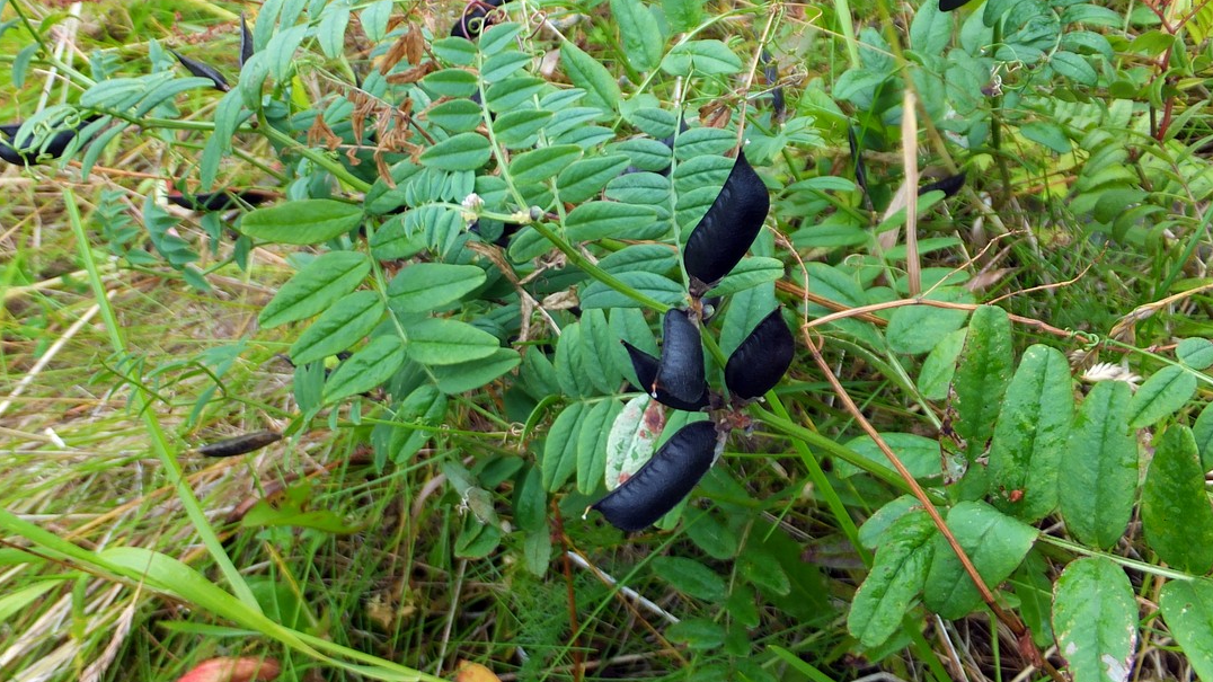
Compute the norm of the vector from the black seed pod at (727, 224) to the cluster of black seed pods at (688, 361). 23 mm.
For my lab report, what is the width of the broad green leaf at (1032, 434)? 12 mm.
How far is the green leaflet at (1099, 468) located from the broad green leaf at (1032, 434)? 11 mm.
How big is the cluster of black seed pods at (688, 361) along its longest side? 59 mm.
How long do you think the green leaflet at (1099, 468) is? 27 mm.
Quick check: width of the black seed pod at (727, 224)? 9 mm.
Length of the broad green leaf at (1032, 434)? 28 mm.
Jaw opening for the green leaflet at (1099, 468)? 13 mm.
